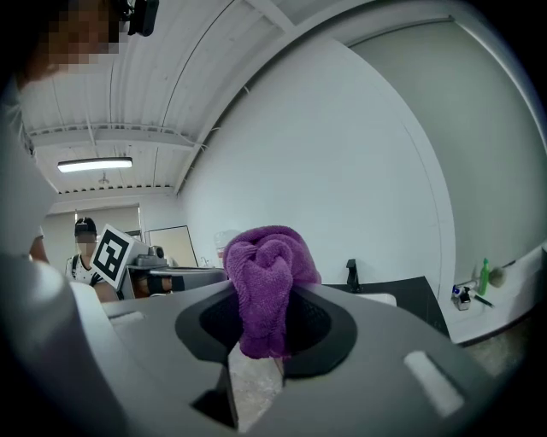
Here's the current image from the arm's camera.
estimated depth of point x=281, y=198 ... 1.03 metres
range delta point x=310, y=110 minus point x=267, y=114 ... -0.24 metres
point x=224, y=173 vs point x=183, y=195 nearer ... point x=224, y=173
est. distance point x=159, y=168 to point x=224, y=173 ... 1.98 metres
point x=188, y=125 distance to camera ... 1.47 metres
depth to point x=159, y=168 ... 2.16 metres
